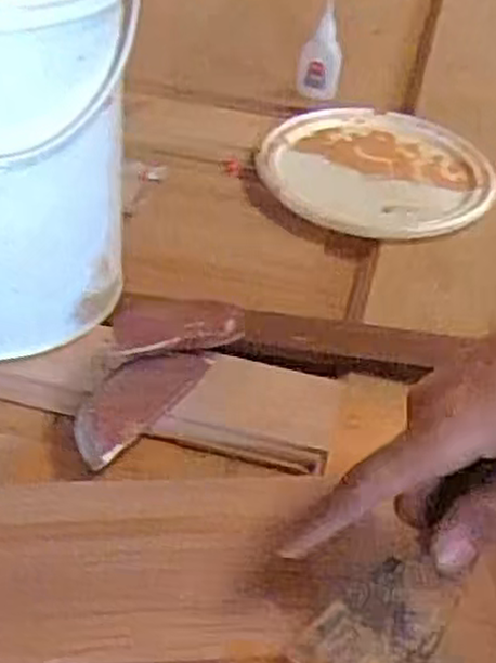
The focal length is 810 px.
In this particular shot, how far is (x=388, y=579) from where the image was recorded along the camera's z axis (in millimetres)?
325

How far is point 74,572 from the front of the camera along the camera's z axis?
349 millimetres

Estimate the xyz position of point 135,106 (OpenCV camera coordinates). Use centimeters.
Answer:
(-9.7, -18.6, 72.9)

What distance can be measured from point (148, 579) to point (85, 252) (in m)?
0.204

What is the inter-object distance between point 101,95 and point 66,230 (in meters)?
0.071

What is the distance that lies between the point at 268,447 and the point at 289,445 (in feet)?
0.039

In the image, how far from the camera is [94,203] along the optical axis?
0.464m

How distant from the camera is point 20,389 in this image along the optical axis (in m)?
0.464

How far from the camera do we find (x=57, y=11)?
0.384 meters

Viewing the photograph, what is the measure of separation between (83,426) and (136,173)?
271 millimetres

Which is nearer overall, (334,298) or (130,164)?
(334,298)

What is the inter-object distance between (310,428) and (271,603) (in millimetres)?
129

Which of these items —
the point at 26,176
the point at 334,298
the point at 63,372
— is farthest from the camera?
the point at 334,298

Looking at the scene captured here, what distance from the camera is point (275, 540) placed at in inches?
14.58

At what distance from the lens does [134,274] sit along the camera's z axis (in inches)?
22.33

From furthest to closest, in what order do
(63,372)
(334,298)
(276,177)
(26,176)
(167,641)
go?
(276,177), (334,298), (63,372), (26,176), (167,641)

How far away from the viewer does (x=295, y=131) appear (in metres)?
0.700

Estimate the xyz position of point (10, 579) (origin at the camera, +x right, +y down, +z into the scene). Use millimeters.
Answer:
(-106, 110, 344)

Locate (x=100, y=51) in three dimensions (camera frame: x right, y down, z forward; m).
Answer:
(-0.072, -0.131, 0.414)

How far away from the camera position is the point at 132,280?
56.4cm

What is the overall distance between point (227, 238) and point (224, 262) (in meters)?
0.025

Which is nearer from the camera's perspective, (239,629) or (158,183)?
(239,629)

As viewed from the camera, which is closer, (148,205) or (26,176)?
(26,176)
